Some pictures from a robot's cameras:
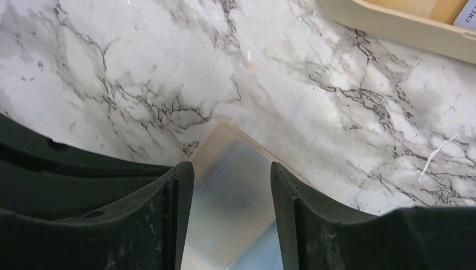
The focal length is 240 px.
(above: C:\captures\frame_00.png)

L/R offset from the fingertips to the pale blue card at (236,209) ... right by 0.3 centimeters
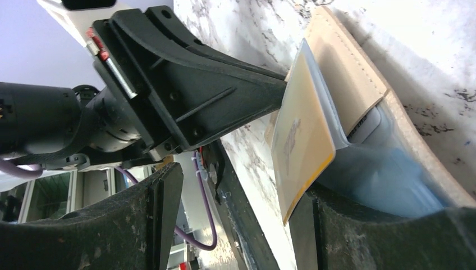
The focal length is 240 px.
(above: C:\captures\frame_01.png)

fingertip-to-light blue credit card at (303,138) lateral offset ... right by 3.4 centimeters
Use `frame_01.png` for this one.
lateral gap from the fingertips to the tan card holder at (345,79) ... right by 5.2 centimeters
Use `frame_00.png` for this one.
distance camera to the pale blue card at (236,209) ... 18.2 centimeters
